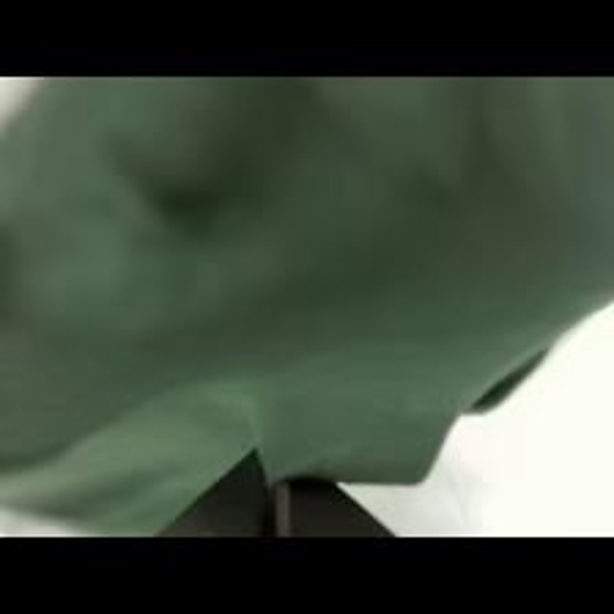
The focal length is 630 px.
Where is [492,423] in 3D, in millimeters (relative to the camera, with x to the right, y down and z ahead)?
(104, 38, 289)

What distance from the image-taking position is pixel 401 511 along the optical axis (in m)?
0.32

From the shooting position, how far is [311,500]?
0.15 metres

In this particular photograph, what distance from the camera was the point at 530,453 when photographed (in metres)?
0.28

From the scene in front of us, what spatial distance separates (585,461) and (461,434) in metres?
0.05

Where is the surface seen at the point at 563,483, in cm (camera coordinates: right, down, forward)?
(13.1, 6.3, 27.9)

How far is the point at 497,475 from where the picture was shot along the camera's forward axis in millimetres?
295

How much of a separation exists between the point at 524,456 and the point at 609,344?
0.210ft

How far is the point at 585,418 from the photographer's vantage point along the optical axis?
0.27 m

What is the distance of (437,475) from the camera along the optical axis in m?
0.31

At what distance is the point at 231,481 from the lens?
0.533ft

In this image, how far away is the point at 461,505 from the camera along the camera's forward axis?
1.005 ft

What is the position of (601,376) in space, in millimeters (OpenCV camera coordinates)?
(137, 15, 257)

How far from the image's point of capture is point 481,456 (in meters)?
0.30
